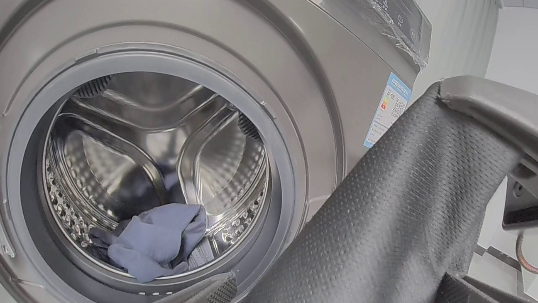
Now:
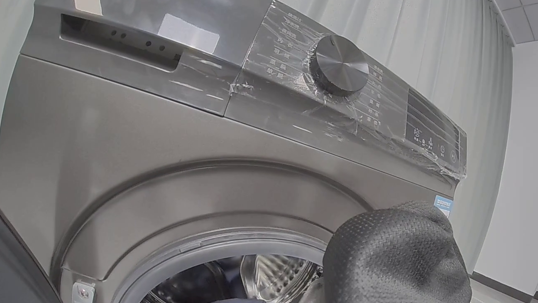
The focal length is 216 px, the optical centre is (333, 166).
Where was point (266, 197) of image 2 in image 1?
[179, 8]
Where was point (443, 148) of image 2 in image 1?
[402, 19]
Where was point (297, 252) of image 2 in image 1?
[207, 80]
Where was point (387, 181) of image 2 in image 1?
[328, 23]
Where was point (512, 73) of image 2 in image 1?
[495, 33]
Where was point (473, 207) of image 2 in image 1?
hidden
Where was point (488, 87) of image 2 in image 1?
[467, 38]
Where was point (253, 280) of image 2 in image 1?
[193, 186]
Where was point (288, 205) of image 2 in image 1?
[203, 22]
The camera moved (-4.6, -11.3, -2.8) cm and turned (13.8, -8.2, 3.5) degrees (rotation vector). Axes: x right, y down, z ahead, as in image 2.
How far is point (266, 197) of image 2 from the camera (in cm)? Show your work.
In image 1: (179, 8)
Lens distortion: too large to triangulate
Estimated depth ≈ 19.5 cm
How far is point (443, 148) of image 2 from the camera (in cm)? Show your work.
In image 1: (402, 19)
Lens distortion: too large to triangulate
Estimated depth ≈ 29.9 cm
